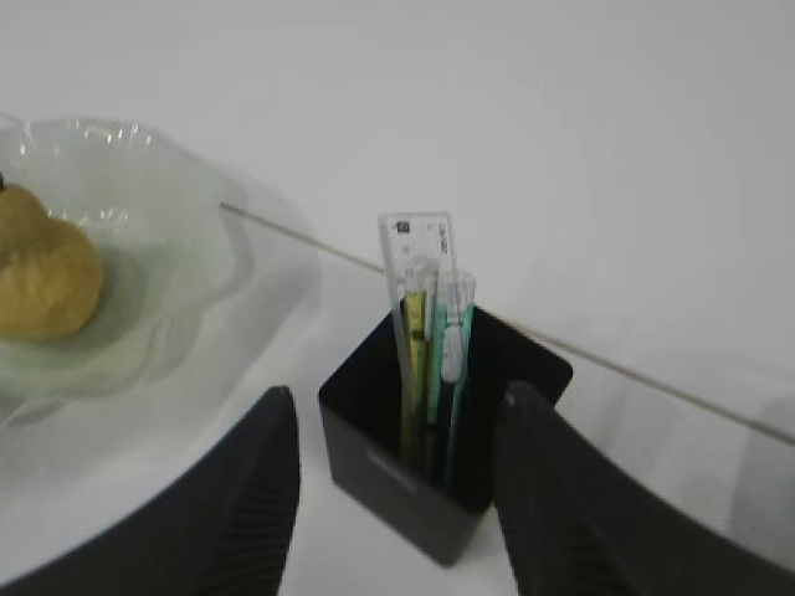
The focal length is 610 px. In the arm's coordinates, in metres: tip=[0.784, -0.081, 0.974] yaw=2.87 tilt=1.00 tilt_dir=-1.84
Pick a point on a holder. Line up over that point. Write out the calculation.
Holder: pixel (360, 397)
Spot straight below the gripper: (386, 557)
Gap right in the image ≈ -0.012 m
Gap up in the image ≈ 0.053 m
Image right, in the arm's axes = (cos(yaw), sin(yaw)) = (cos(2.87), sin(2.87)) = (-0.963, 0.268)
Image up, in the arm's axes = (-sin(yaw), cos(yaw)) = (-0.268, -0.963)
Move = gap right * image right + gap up * image up = -0.012 * (-0.963, 0.268) + 0.053 * (-0.268, -0.963) = (-0.003, -0.054) m
Goal = tip + move = (0.784, -0.081) + (-0.003, -0.054) = (0.781, -0.135) m
Length of the move = sqrt((-0.003)^2 + (-0.054)^2) = 0.054 m
Lined up before moving (within 0.02 m)? 0.054 >= 0.02, so no
